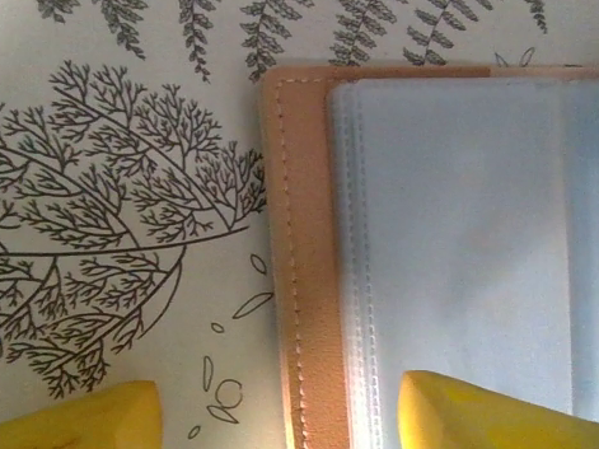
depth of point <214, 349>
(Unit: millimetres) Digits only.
99
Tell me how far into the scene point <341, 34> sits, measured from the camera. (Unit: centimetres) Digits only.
10.8
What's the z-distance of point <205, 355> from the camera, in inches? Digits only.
3.9
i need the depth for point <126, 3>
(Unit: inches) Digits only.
3.5
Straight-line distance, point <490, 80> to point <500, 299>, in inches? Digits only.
1.9
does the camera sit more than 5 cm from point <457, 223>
yes
